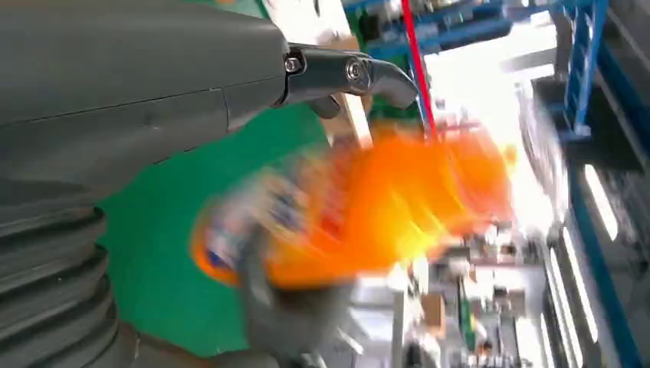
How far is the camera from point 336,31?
1045 mm

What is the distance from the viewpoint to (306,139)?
0.816 meters

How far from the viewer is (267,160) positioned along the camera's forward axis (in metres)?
0.655

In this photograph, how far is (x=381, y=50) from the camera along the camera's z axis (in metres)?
2.380
